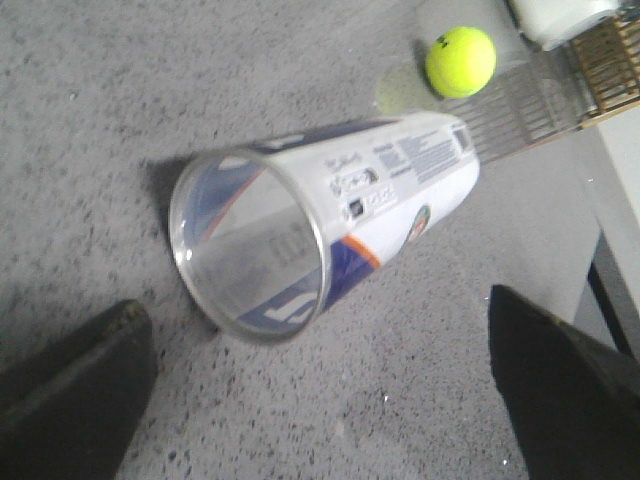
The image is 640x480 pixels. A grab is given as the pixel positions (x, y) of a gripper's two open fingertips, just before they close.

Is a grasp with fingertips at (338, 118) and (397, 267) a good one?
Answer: Yes

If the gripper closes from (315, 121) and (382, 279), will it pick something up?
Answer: Yes

